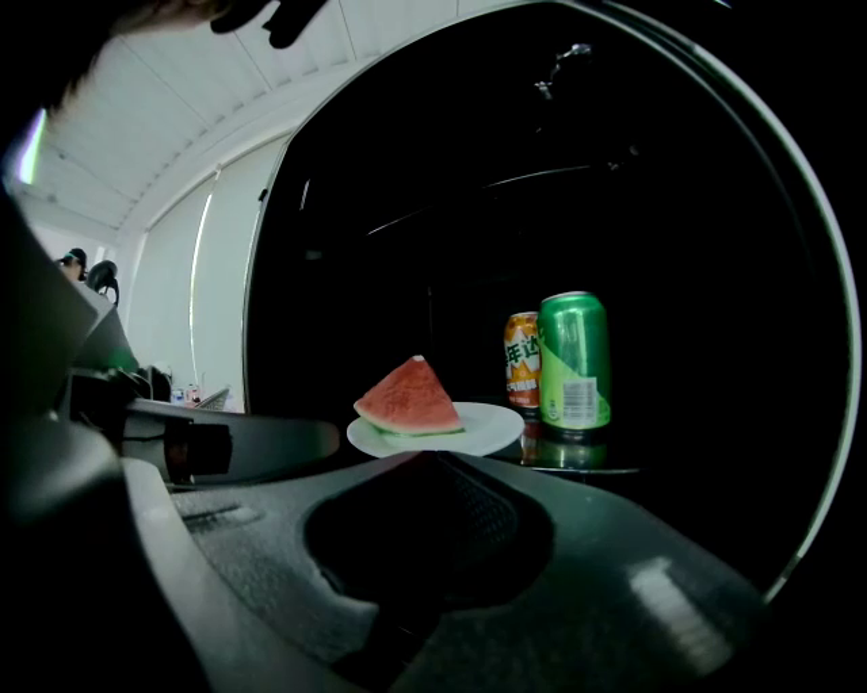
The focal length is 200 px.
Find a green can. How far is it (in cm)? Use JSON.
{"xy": [573, 324], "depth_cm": 14.2}
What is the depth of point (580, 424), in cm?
13.4
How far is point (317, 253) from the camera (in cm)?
20.1
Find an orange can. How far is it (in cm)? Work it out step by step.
Pixel: (522, 336)
Opposite edges: (520, 313), (525, 408)
Size in the image = √((525 - 520)² + (408 - 313)²) = 95 px
True size ≈ 10.9 cm
Distance = focal length × true size / size in the image = 200 × 10.9 / 95 = 22.9 cm
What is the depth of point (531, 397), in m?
0.213
